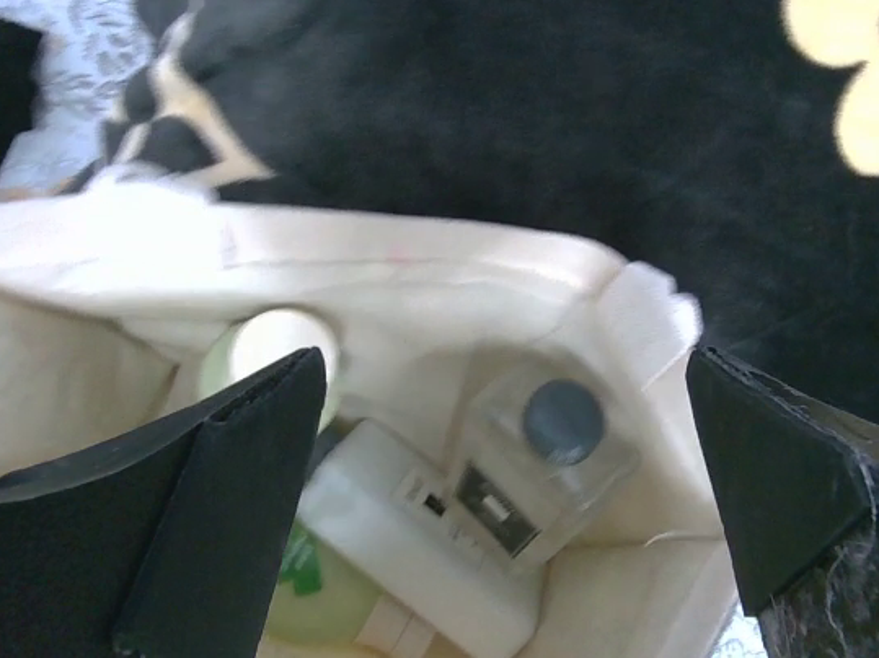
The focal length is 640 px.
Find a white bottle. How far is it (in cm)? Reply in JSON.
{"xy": [371, 502], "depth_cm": 37.9}
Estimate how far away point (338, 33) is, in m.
0.252
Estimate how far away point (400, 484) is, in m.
0.394
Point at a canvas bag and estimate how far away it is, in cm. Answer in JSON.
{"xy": [114, 282], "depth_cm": 22.8}
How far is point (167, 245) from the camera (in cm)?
21.2
